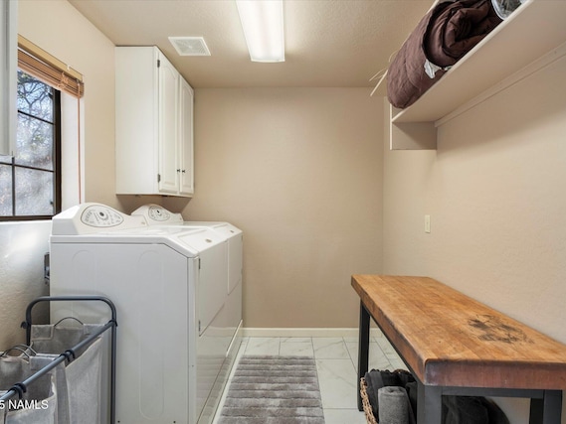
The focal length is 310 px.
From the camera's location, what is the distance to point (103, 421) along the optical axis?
152 cm

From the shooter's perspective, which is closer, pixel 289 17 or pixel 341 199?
pixel 289 17

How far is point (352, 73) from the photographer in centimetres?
266

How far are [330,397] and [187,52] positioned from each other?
2694 millimetres

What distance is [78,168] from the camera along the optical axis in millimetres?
1898

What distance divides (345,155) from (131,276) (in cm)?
219

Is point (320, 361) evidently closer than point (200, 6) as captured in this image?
No

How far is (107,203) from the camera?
7.14 feet

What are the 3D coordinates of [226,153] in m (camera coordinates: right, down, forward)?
(-0.56, -0.58, 3.02)

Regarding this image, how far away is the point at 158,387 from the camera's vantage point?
1.53 metres

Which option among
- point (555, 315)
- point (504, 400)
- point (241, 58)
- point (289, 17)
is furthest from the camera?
point (241, 58)

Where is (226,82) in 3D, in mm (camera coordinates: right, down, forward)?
(-530, -1215, 2874)

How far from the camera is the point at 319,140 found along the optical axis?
9.83 feet

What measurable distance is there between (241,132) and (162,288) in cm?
191

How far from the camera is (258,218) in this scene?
3027mm

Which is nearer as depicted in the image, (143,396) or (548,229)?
(548,229)

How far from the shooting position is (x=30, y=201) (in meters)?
1.68

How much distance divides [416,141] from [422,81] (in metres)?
0.57

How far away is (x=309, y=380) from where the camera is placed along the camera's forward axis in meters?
2.26

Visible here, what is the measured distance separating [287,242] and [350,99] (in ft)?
5.03

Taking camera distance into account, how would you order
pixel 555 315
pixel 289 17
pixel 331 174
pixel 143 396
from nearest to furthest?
pixel 555 315, pixel 143 396, pixel 289 17, pixel 331 174

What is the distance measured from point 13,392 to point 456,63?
181 centimetres

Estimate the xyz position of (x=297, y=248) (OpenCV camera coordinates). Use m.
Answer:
(0.15, 0.36, 3.03)
